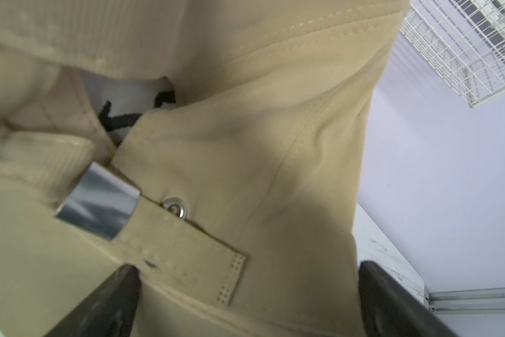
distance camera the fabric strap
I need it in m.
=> about 0.09 metres
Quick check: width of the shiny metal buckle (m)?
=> about 0.02 metres
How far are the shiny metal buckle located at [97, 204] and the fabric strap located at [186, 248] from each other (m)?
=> about 0.04 metres
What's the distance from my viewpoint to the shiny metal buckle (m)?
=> about 0.09 metres
